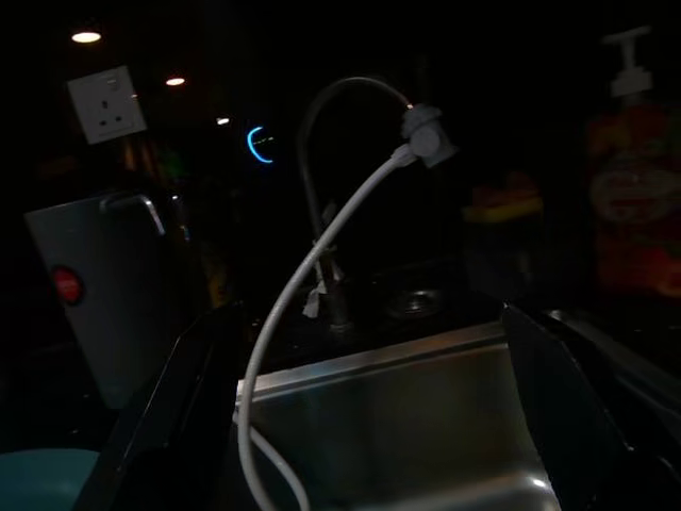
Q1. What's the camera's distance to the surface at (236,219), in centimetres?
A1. 56.7 centimetres

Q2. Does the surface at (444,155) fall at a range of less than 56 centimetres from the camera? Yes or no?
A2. yes

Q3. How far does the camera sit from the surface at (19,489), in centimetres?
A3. 35.5 centimetres

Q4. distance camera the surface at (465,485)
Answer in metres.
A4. 0.482 metres

